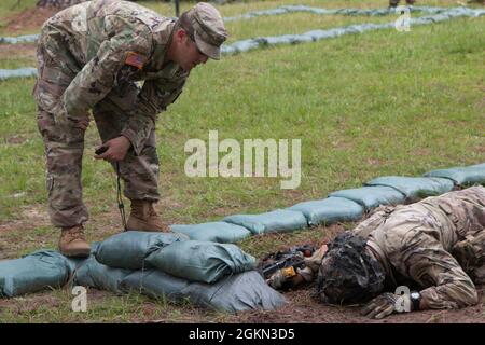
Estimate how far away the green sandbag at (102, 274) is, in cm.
947.7
